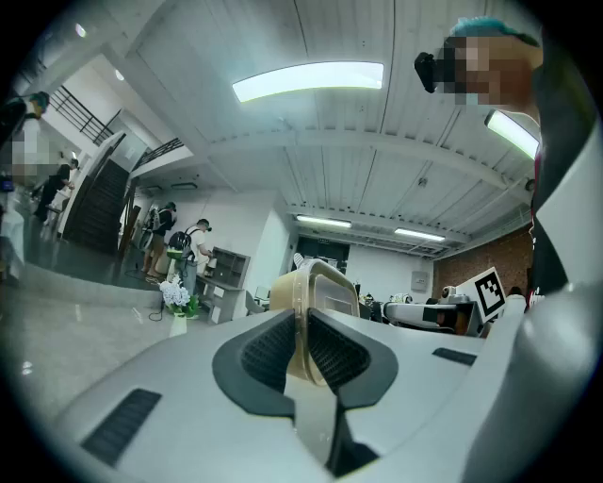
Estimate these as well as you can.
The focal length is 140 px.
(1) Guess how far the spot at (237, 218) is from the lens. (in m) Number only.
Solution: 3.13
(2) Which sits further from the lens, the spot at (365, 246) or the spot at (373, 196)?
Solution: spot at (365, 246)
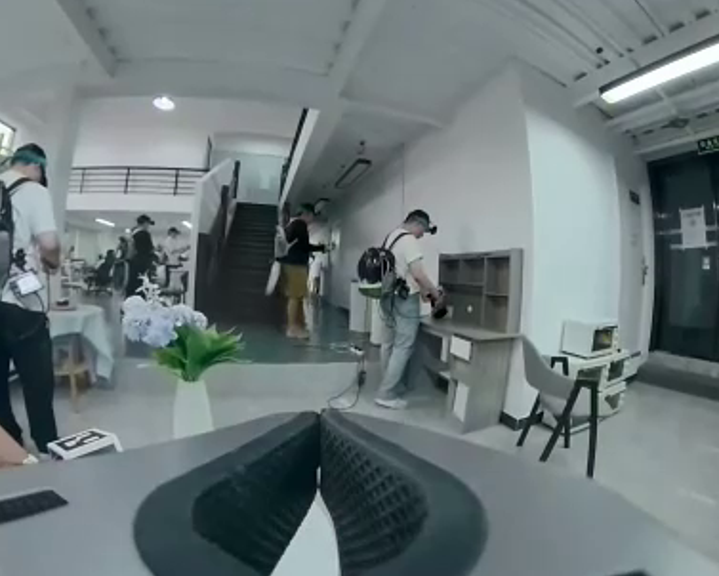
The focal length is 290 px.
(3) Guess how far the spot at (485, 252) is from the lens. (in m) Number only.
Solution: 2.35
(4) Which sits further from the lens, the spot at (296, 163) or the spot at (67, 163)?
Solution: spot at (296, 163)
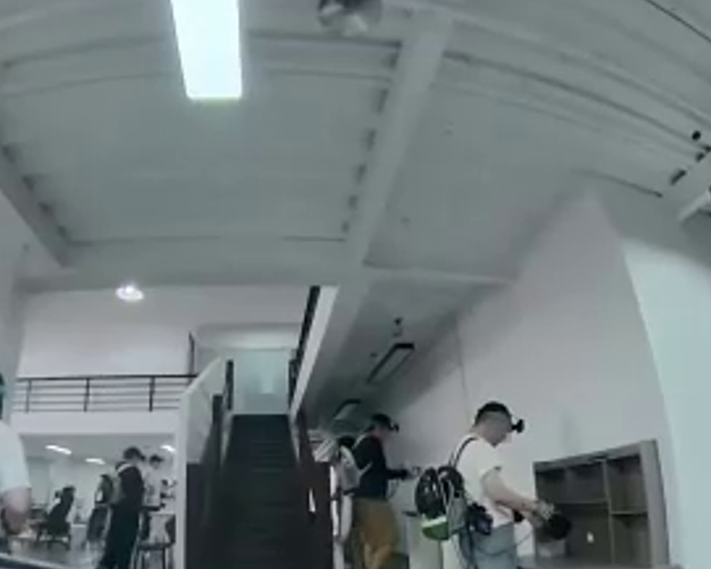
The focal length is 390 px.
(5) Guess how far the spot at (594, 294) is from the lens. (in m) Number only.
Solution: 2.42
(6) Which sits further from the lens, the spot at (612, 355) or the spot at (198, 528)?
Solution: spot at (198, 528)
